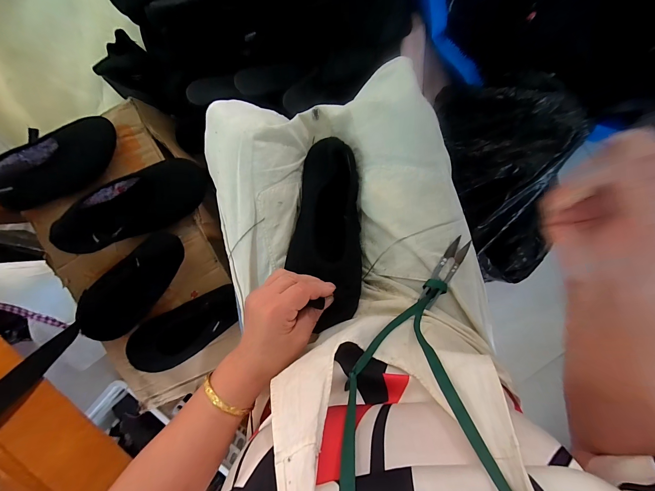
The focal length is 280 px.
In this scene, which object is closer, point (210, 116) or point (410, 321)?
point (410, 321)

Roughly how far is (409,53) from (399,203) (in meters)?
0.457

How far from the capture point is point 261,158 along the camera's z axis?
0.348 meters

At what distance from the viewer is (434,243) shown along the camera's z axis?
1.183 ft

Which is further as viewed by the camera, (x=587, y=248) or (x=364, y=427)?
(x=587, y=248)

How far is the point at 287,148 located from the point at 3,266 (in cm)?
87.0

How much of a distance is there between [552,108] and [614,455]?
479 millimetres

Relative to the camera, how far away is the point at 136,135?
0.509 metres

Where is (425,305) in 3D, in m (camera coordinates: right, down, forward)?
(0.122, 0.074, 0.343)

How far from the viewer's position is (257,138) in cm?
34.6

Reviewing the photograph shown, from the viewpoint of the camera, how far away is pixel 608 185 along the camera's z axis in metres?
0.201

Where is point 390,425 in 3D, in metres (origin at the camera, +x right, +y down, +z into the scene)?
(0.046, 0.131, 0.202)

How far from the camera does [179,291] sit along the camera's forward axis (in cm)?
53.1

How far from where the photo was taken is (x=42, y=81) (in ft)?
2.594

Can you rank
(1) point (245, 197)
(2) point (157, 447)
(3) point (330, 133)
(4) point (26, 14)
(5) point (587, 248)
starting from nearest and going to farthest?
1. (5) point (587, 248)
2. (2) point (157, 447)
3. (1) point (245, 197)
4. (3) point (330, 133)
5. (4) point (26, 14)

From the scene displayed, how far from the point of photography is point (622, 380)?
246 millimetres

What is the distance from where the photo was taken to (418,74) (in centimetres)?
62.3

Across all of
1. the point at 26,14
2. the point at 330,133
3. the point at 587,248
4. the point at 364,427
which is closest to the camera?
the point at 364,427

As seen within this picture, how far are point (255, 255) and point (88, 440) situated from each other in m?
0.353

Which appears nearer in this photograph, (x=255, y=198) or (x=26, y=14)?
(x=255, y=198)

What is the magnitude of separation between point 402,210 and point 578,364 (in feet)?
0.767

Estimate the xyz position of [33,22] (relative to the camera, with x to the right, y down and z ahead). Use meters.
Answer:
(-0.800, -0.608, 0.756)

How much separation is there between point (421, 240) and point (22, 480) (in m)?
0.526
